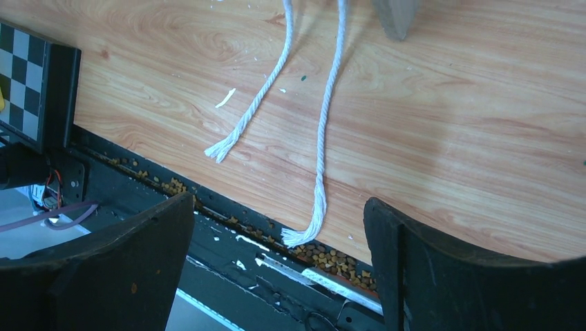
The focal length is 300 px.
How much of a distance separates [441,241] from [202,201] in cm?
34.9

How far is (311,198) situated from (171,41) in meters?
0.252

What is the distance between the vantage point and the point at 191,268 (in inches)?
15.22

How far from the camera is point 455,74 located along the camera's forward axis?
0.796ft

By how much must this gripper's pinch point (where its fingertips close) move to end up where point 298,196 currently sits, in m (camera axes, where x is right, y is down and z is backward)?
(0.015, 0.016, -0.165)

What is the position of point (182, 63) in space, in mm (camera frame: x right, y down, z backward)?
(-129, -120, -352)

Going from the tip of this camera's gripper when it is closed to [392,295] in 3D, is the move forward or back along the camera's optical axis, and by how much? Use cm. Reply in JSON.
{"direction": "back", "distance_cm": 4.4}

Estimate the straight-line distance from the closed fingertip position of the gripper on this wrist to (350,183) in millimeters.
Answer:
155

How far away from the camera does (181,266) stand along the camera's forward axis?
13.1 centimetres

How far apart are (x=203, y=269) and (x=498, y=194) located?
332 mm

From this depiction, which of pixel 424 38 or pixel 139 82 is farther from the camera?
pixel 139 82

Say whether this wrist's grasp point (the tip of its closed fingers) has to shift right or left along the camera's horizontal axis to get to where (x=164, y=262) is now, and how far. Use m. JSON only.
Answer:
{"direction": "left", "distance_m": 0.043}

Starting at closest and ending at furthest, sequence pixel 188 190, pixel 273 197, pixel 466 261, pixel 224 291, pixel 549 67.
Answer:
pixel 466 261
pixel 549 67
pixel 273 197
pixel 224 291
pixel 188 190

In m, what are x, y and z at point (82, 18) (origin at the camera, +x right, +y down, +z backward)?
(-0.291, -0.203, -0.411)

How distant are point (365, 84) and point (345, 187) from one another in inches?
3.91

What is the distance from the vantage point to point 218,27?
0.326m

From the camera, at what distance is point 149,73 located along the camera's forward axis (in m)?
0.375

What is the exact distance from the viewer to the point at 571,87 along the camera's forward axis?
0.215m

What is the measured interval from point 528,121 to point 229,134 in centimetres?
27.5

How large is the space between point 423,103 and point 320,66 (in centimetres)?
10.1

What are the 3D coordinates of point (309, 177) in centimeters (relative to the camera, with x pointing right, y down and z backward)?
(2.0, 1.4, -30.6)

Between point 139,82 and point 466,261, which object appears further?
point 139,82

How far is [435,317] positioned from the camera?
0.243 ft

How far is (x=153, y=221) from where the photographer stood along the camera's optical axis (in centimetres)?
10.6

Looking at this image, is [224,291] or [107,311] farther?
[224,291]

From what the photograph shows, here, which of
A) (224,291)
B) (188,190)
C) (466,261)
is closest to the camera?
(466,261)

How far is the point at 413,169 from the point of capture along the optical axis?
0.265 meters
